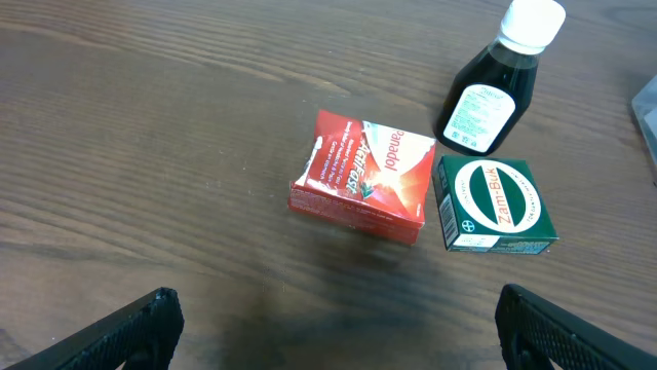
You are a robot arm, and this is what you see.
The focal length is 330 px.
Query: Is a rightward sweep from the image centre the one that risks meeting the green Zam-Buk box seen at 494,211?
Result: Yes.
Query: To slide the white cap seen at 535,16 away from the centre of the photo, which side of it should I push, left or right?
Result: Left.
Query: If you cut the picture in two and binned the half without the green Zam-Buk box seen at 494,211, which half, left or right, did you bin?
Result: Left.
